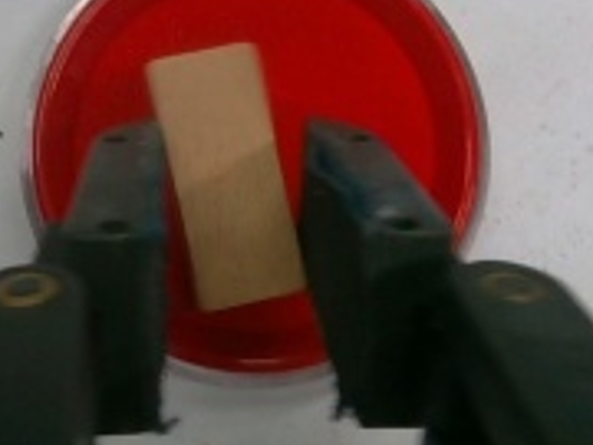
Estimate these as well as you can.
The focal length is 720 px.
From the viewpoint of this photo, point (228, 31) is 122 mm away.
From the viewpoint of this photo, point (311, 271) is 102 mm away.
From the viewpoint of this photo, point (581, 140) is 143 mm away.
